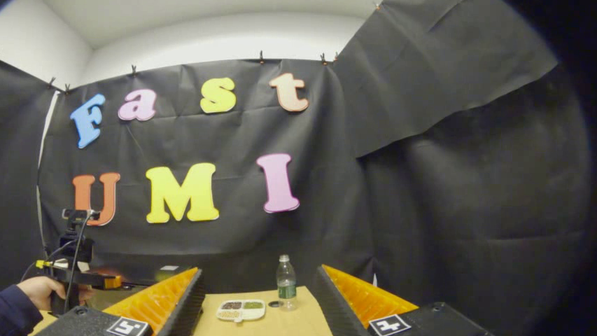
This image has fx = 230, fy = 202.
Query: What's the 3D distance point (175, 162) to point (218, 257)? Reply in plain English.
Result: Point (175, 162) and point (218, 257) are 56.5 cm apart.
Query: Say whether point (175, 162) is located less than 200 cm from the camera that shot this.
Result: yes
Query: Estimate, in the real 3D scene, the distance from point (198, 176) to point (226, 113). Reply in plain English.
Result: The distance of point (198, 176) from point (226, 113) is about 40.7 cm.
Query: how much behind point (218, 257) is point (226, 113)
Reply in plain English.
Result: From the camera, point (226, 113) is more distant than point (218, 257) by 23.7 cm.
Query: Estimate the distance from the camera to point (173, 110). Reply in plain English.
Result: The distance between the lens and point (173, 110) is 104.3 cm.
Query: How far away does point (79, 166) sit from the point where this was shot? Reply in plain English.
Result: In camera coordinates, point (79, 166) has a depth of 77.9 cm.
